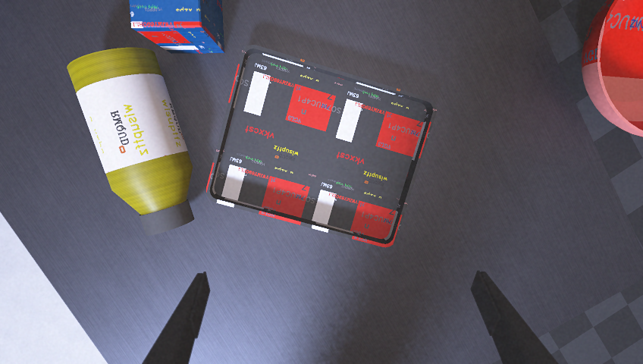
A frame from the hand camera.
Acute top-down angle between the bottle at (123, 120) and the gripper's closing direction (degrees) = 74
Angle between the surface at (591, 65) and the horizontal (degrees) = 84
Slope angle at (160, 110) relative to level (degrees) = 61
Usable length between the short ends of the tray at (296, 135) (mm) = 127
